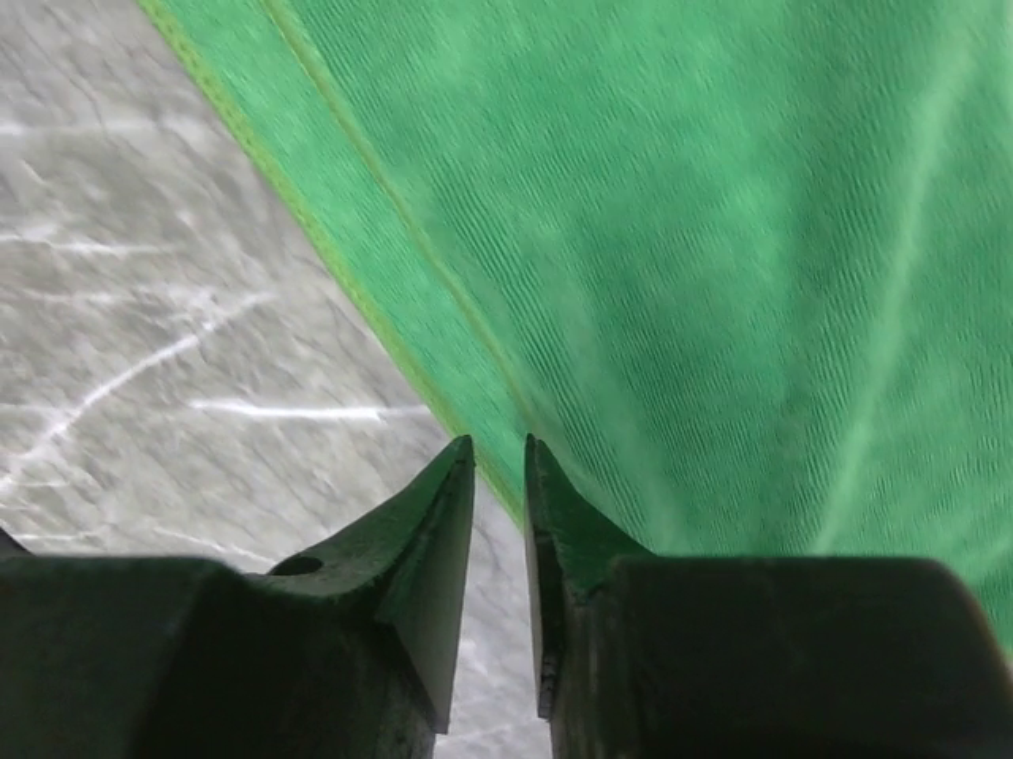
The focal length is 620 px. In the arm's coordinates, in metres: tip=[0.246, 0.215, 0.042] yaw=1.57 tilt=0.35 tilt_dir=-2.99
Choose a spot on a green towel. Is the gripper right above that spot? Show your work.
Green towel: pixel (690, 241)
Where the gripper would land: (507, 390)
Gap right in the image ≈ 0.045 m
Gap up in the image ≈ 0.043 m
Image right, in the arm's axes = (cos(yaw), sin(yaw)) = (cos(1.57), sin(1.57)) = (0.001, 1.000)
Image up, in the arm's axes = (-sin(yaw), cos(yaw)) = (-1.000, 0.001)
Move = gap right × image right + gap up × image up = 0.045 × (0.001, 1.000) + 0.043 × (-1.000, 0.001) = (-0.043, 0.045) m
New position = tip + move = (0.246, 0.215) + (-0.043, 0.045) = (0.203, 0.260) m
Distance to move = √((-0.043)² + 0.045²) = 0.062 m
Lined up (within 0.02 m)? 0.062 ≥ 0.02, so no
